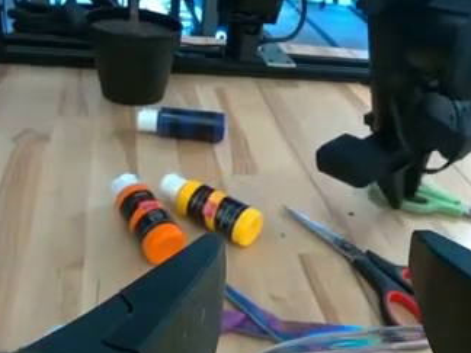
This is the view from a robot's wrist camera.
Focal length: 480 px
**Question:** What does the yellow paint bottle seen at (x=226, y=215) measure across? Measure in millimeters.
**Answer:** 33

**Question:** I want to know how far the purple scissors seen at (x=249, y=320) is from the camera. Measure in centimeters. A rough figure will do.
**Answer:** 35

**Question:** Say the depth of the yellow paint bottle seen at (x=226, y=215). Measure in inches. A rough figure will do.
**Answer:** 16

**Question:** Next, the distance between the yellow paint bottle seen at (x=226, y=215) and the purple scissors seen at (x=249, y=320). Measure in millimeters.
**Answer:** 97

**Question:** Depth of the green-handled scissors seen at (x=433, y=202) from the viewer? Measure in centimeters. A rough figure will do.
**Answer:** 52

